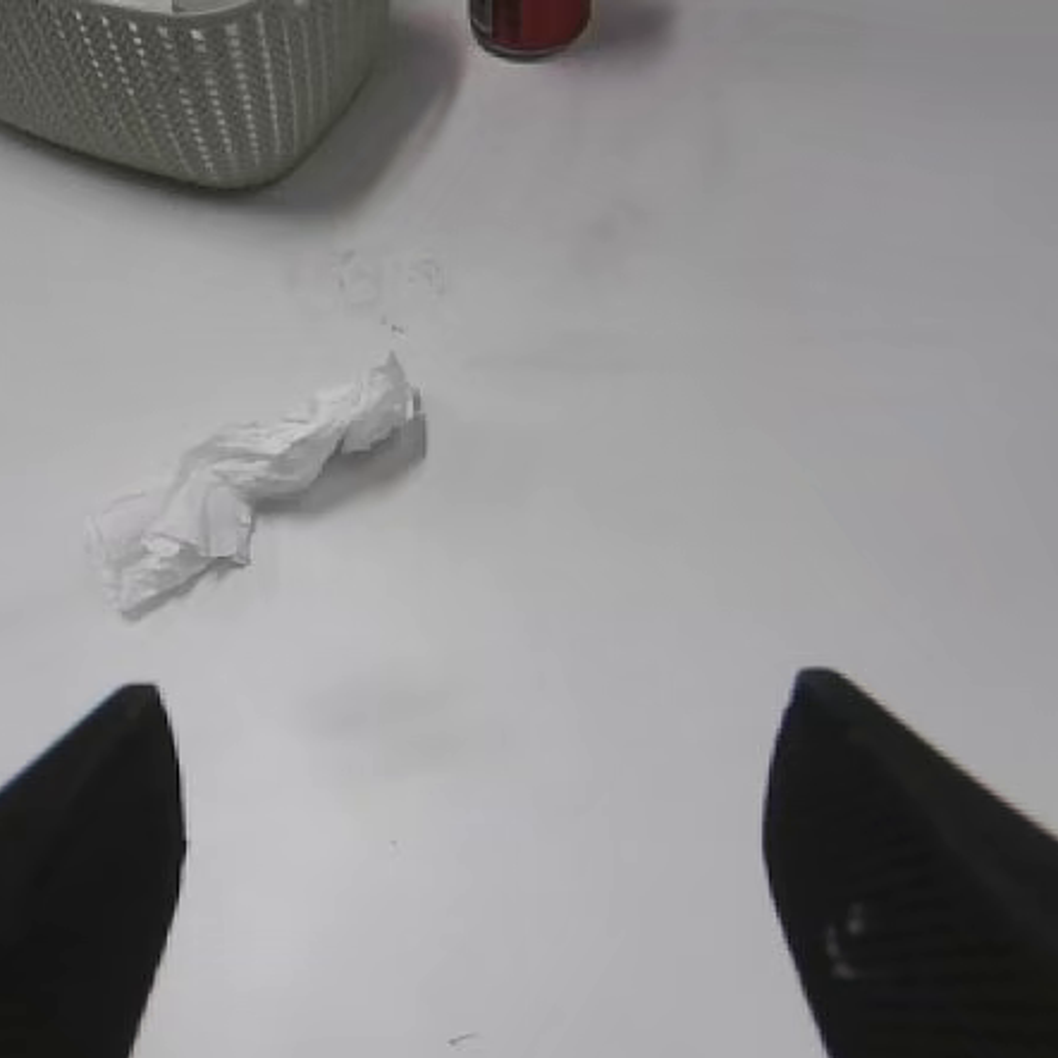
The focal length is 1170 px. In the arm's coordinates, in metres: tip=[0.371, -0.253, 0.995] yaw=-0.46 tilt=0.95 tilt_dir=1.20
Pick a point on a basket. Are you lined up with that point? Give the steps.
Basket: pixel (151, 72)
Where the gripper would land if it went straight down: (563, 1033)
Error right in the picture ≈ -0.129 m
Error up in the picture ≈ 0.313 m
Picture right, in the arm's axes = (cos(yaw), sin(yaw)) = (cos(-0.46), sin(-0.46)) = (0.896, -0.444)
Picture up, in the arm's axes = (-sin(yaw), cos(yaw)) = (0.444, 0.896)
Move = error right × picture right + error up × picture up = -0.129 × (0.896, -0.444) + 0.313 × (0.444, 0.896) = (0.023, 0.338) m
New position = tip + move = (0.371, -0.253) + (0.023, 0.338) = (0.394, 0.085) m
Length of the move = √(0.023² + 0.338²) = 0.339 m
Lined up (within 0.02 m)? 0.339 ≥ 0.02, so no
